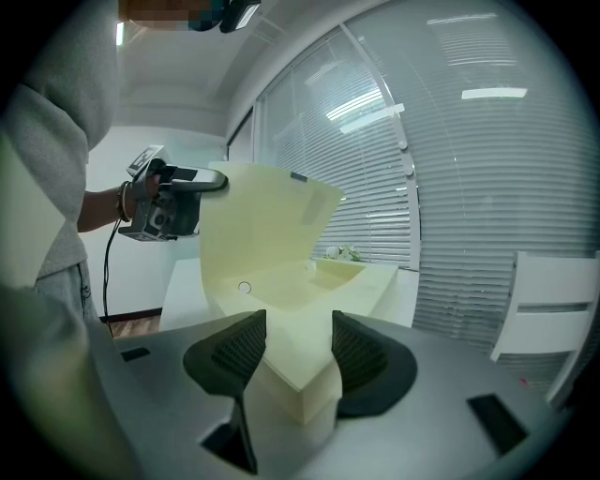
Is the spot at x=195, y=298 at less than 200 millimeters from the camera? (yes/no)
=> No.
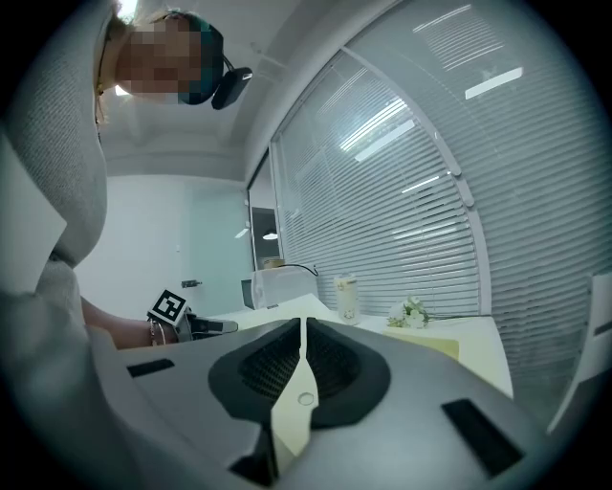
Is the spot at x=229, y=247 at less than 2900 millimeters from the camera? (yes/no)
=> Yes.
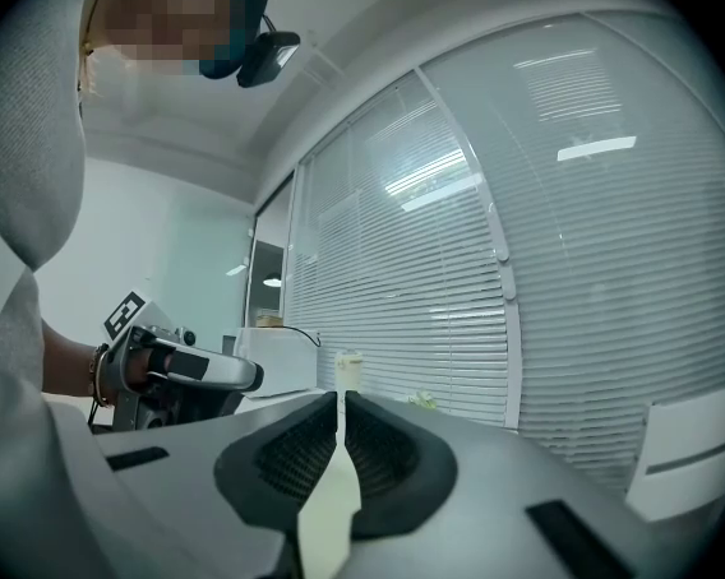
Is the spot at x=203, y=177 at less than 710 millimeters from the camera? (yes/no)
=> No.
